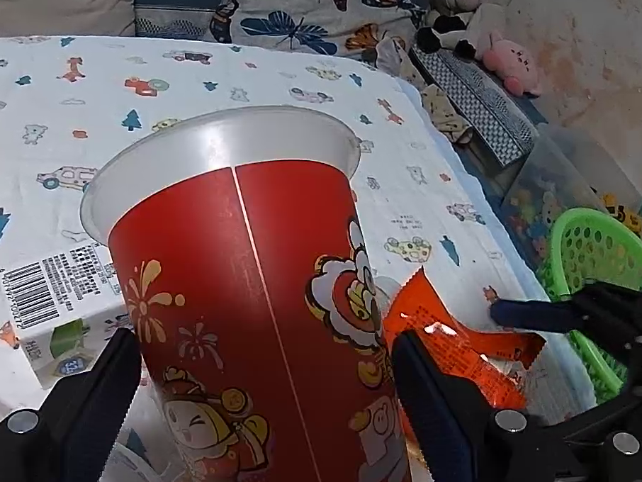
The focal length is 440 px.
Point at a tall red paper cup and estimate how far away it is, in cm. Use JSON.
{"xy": [258, 344], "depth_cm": 9.2}
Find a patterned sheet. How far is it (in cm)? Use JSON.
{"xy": [52, 110], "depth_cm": 35.9}
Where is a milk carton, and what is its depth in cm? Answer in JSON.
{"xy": [66, 309], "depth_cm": 17.7}
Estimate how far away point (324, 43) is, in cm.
111.1
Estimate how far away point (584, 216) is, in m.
0.429
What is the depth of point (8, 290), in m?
0.173
